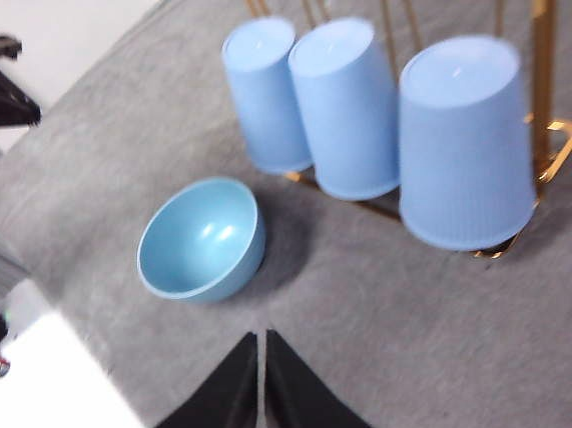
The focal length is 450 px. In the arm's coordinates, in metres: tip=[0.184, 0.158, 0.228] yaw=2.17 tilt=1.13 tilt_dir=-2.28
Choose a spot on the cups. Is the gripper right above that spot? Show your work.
Cups: pixel (457, 140)
Spot straight below the gripper: below the image
Error right in the image ≈ 0.074 m
Error up in the image ≈ 0.135 m
Image right, in the arm's axes = (cos(yaw), sin(yaw)) = (cos(2.17), sin(2.17)) = (-0.564, 0.826)
Image up, in the arm's axes = (-sin(yaw), cos(yaw)) = (-0.826, -0.564)
Move = error right × image right + error up × image up = 0.074 × (-0.564, 0.826) + 0.135 × (-0.826, -0.564) = (-0.153, -0.015) m
Target = tip + move = (0.184, 0.158) + (-0.153, -0.015) = (0.031, 0.143) m
Length of the move = √((-0.153)² + (-0.015)²) = 0.154 m
Lined up (within 0.02 m)? 0.154 ≥ 0.02, so no
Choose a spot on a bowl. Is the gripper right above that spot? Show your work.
Bowl: pixel (201, 240)
Spot straight below the gripper: below the image
Error right in the image ≈ -0.154 m
Error up in the image ≈ 0.220 m
Image right, in the arm's axes = (cos(yaw), sin(yaw)) = (cos(2.17), sin(2.17)) = (-0.564, 0.826)
Image up, in the arm's axes = (-sin(yaw), cos(yaw)) = (-0.826, -0.564)
Move = error right × image right + error up × image up = -0.154 × (-0.564, 0.826) + 0.220 × (-0.826, -0.564) = (-0.095, -0.251) m
Target = tip + move = (0.184, 0.158) + (-0.095, -0.251) = (0.089, -0.093) m
Length of the move = √((-0.095)² + (-0.251)²) = 0.268 m
Lined up (within 0.02 m)? 0.268 ≥ 0.02, so no
